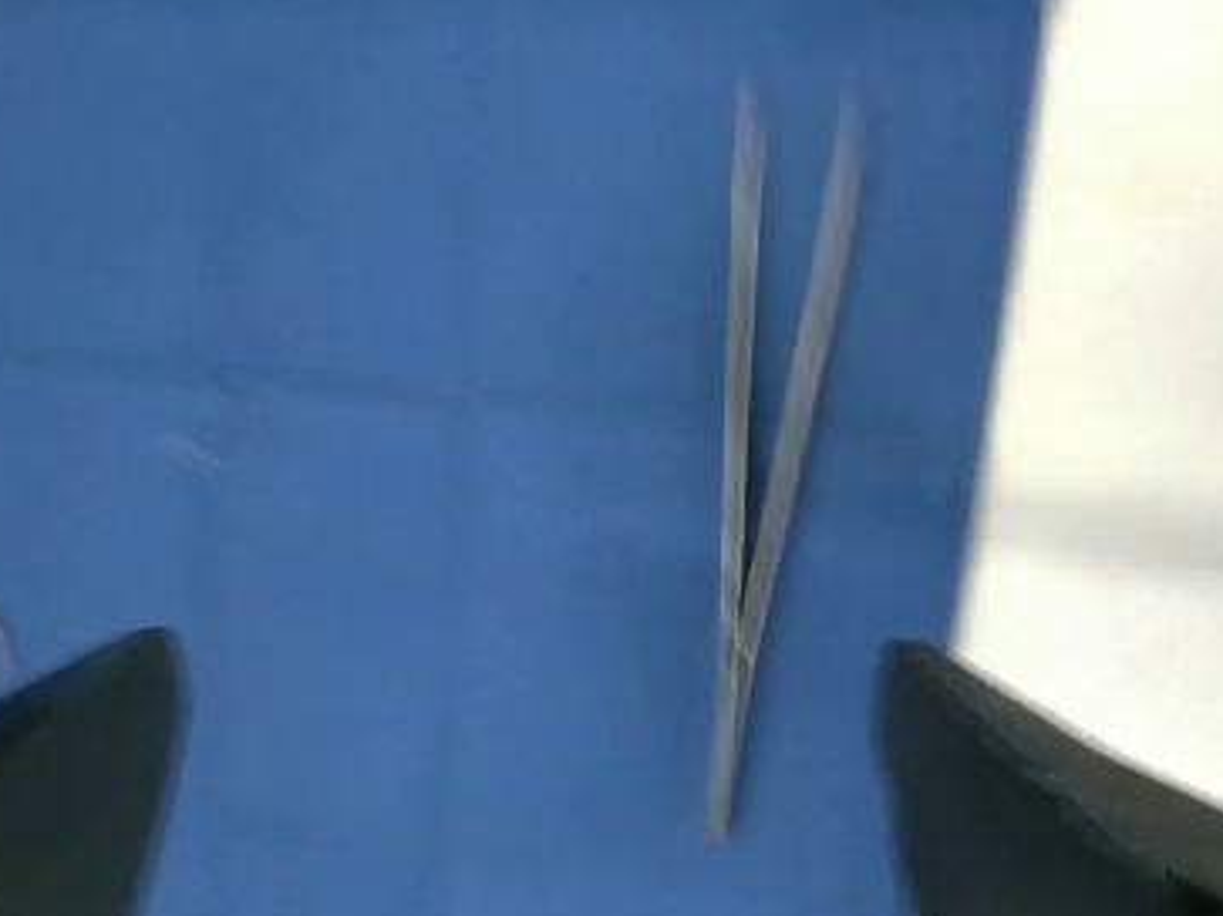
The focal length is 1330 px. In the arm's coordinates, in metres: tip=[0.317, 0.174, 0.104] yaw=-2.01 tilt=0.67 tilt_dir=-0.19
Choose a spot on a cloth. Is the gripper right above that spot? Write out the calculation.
Cloth: at (277, 55)
Where the gripper would land: (643, 490)
Gap right in the image ≈ -0.064 m
Gap up in the image ≈ 0.075 m
Image right, in the arm's axes = (cos(yaw), sin(yaw)) = (cos(-2.01), sin(-2.01)) = (-0.425, -0.905)
Image up, in the arm's axes = (-sin(yaw), cos(yaw)) = (0.905, -0.425)
Move = gap right * image right + gap up * image up = -0.064 * (-0.425, -0.905) + 0.075 * (0.905, -0.425) = (0.095, 0.026) m
Target = tip + move = (0.317, 0.174) + (0.095, 0.026) = (0.412, 0.200) m
Length of the move = sqrt(0.095^2 + 0.026^2) = 0.098 m
Lined up (within 0.02 m)? 0.098 >= 0.02, so no
